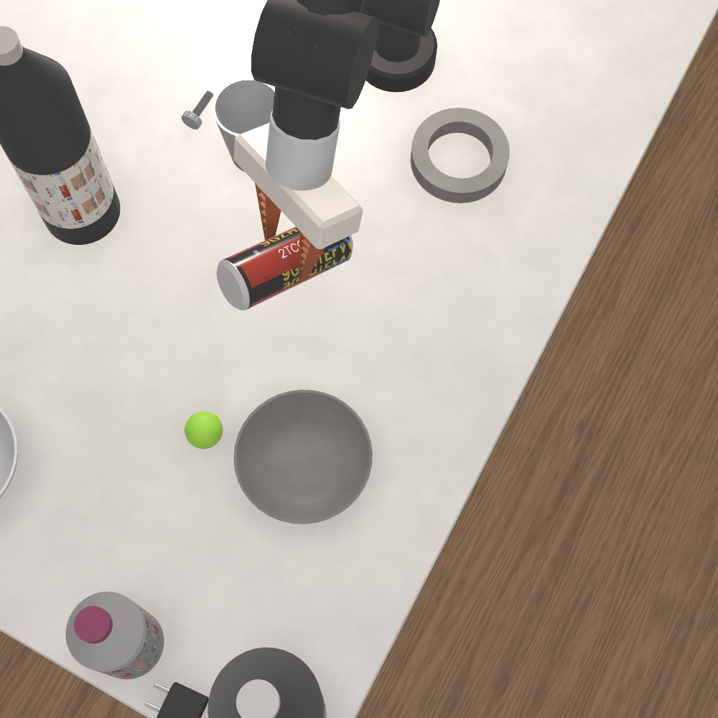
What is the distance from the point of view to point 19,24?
1.308m

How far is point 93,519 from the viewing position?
1095 millimetres

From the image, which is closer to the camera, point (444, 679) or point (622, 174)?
point (622, 174)

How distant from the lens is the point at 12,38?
929 mm

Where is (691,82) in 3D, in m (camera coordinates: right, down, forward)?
(0.658, -0.547, 2.097)

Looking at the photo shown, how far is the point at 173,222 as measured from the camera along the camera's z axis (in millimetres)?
1216

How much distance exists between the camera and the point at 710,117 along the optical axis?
2.069 m

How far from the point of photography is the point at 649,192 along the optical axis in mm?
2009

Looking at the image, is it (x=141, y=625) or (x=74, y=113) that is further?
(x=74, y=113)

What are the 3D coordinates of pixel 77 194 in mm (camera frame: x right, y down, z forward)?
(-295, -173, 1107)

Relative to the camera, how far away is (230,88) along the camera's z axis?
117.5cm

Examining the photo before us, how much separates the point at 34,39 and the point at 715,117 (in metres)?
1.341

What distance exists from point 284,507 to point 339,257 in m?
0.262

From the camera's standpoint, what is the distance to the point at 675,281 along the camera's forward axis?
1944mm

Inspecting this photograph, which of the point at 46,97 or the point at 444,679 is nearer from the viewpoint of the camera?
the point at 46,97

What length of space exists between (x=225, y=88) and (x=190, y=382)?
12.86 inches

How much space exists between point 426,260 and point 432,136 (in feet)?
0.505
